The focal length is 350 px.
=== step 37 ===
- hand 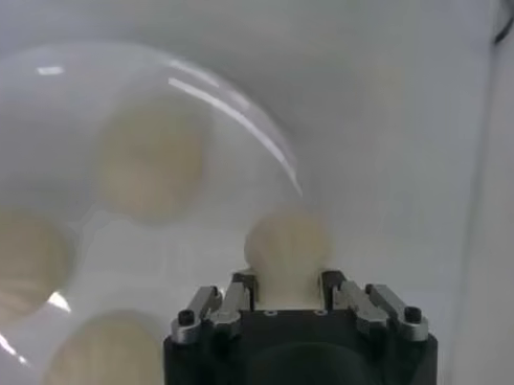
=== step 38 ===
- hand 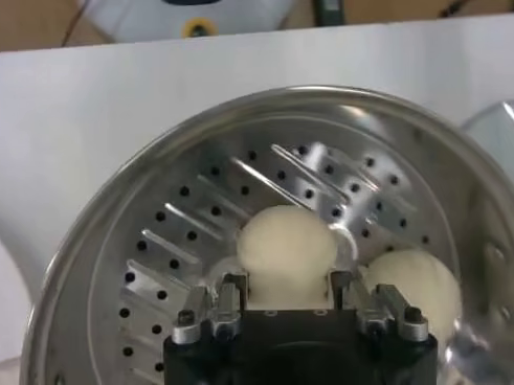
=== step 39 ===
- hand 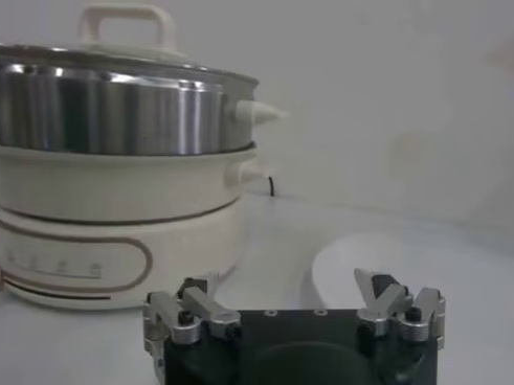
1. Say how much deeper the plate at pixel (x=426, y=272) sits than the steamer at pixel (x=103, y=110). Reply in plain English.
Along the optical axis, the plate at pixel (x=426, y=272) is offset behind the steamer at pixel (x=103, y=110) by 0.17 m.
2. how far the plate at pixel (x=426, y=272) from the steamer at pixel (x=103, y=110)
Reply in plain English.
As the crow flies, the plate at pixel (x=426, y=272) to the steamer at pixel (x=103, y=110) is 0.41 m.
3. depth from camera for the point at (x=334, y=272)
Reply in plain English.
From the lens, the point at (x=334, y=272) is about 0.40 m away.
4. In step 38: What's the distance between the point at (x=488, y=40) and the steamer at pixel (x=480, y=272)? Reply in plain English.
Between the point at (x=488, y=40) and the steamer at pixel (x=480, y=272), the distance is 0.34 m.
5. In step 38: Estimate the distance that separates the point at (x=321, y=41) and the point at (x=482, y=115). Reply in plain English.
The direct distance between the point at (x=321, y=41) and the point at (x=482, y=115) works out to 0.23 m.
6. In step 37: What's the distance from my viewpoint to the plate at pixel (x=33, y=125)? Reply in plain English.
The distance between the camera and the plate at pixel (x=33, y=125) comes out to 0.26 m.
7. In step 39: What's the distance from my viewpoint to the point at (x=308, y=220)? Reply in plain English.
The range from the camera to the point at (x=308, y=220) is 0.62 m.
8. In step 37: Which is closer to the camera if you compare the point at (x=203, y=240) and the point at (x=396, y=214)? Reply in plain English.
Of the point at (x=396, y=214) and the point at (x=203, y=240), the one nearer the lens is the point at (x=203, y=240).
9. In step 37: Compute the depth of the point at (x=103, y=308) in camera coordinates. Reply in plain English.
The estimated depth of the point at (x=103, y=308) from the camera is 0.28 m.
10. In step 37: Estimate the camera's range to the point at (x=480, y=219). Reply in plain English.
By my estimate, the point at (x=480, y=219) is 0.36 m from the camera.
